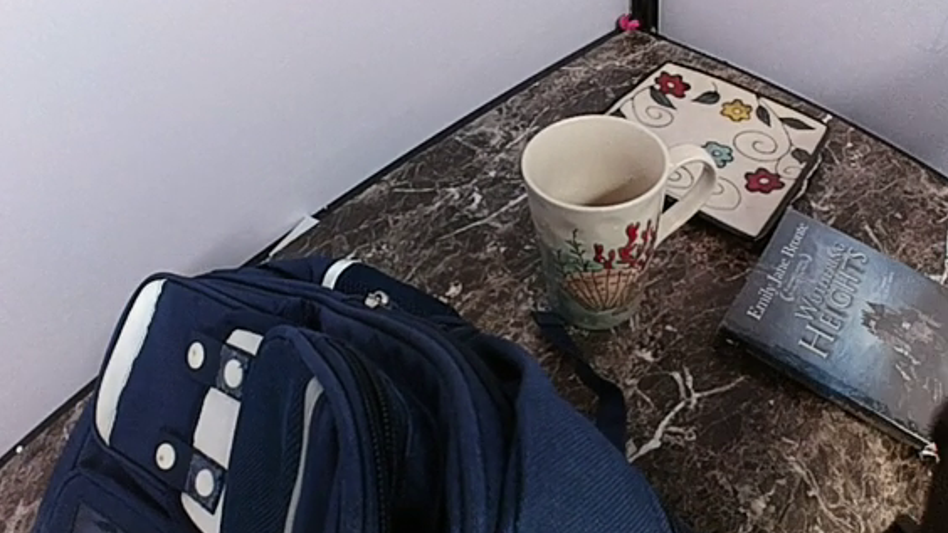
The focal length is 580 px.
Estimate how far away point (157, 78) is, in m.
0.407
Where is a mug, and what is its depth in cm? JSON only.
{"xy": [599, 216], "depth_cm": 32.1}
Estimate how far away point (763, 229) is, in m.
0.433
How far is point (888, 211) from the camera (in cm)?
44.4
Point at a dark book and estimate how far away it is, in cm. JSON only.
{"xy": [856, 316], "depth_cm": 36.4}
